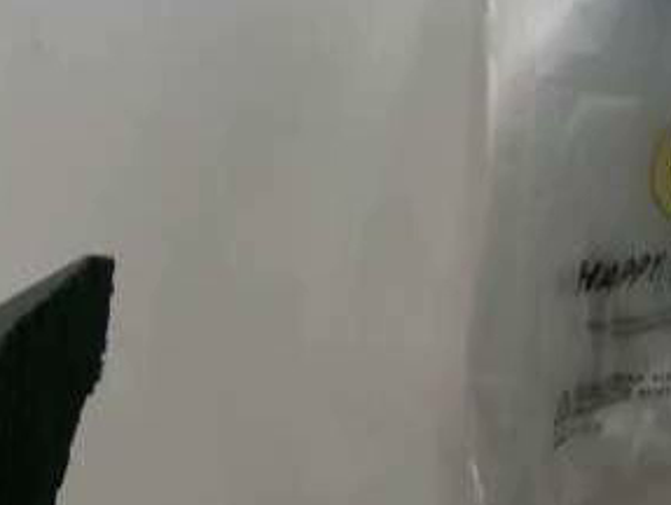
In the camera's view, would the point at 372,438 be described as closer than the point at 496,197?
No

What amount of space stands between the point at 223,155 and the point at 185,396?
12.4 cm

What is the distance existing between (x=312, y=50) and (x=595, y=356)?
213 mm

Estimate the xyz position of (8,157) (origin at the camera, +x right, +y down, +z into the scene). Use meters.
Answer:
(-0.193, -0.042, 0.451)

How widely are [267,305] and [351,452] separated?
0.326 feet

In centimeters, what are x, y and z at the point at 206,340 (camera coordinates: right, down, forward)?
(-8.2, 4.2, 48.8)

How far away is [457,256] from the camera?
485mm

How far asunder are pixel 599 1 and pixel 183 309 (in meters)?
0.28

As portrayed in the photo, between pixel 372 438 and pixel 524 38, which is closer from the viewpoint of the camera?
pixel 524 38

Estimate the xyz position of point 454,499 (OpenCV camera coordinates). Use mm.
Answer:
(84, 130, 531)

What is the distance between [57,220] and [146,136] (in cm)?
6.8

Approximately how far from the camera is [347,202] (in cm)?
47.1

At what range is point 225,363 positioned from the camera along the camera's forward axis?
49.3 centimetres

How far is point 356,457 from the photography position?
51.7 centimetres

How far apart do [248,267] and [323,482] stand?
128 mm

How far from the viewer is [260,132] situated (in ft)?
1.50

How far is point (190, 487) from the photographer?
514 mm

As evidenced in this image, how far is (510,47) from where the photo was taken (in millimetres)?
369

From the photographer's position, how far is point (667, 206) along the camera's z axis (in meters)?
0.43

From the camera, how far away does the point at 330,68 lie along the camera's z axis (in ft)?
1.48
